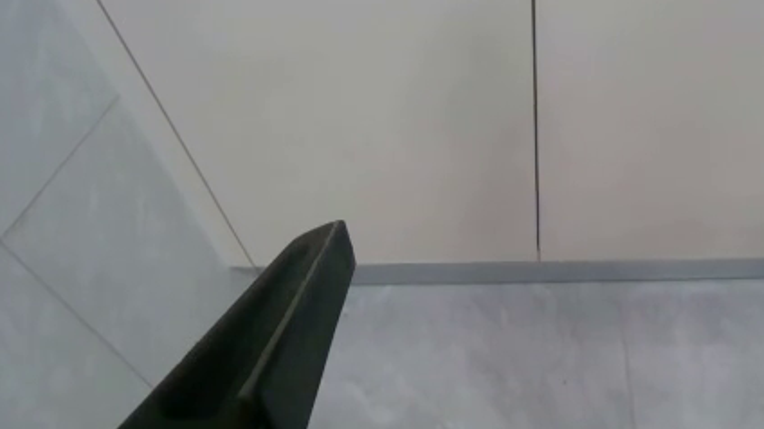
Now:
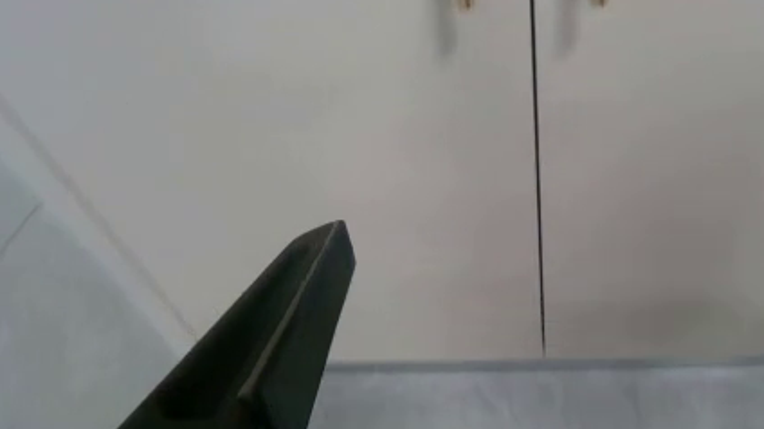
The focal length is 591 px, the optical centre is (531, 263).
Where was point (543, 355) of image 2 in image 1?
[538, 259]
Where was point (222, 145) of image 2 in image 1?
[277, 43]
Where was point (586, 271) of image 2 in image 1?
[574, 169]
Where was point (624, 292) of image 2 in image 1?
[606, 192]
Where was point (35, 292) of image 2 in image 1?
[115, 173]
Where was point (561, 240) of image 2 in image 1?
[552, 138]
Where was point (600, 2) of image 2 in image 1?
out of view
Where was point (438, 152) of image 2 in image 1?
[452, 51]
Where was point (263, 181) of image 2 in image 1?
[308, 78]
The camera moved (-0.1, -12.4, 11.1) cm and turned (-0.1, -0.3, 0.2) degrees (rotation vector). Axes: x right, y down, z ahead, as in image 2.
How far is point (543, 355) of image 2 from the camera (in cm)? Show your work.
Match in image 1: (538, 259)
Lens distortion: small
With the camera's turn undone = (538, 259) rotated by (0.1, 0.3, -0.2) degrees = (541, 258)
Shift in y = 258 - 355 = -97 px
Pixels from centre = 258 - 263 = -5 px
Depth = (focal length * move down - pixels from centre * move ahead) / shift = (591 * (-12.4) - (-5) * 11.1) / (-97) = (-7328.4 - (-55.5)) / (-97) = -7272.9 / (-97) = 75.0 cm
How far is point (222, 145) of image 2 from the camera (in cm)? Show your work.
Match in image 1: (277, 43)
Lens distortion: small
With the camera's turn undone = (277, 43) rotated by (0.1, 0.3, -0.2) degrees = (280, 43)
Shift in y = 43 - 145 = -102 px
Pixels from centre = 43 - 263 = -220 px
Depth = (focal length * move down - pixels from centre * move ahead) / shift = (591 * (-12.4) - (-220) * 11.1) / (-102) = (-7328.4 - (-2442)) / (-102) = -4886.4 / (-102) = 47.9 cm
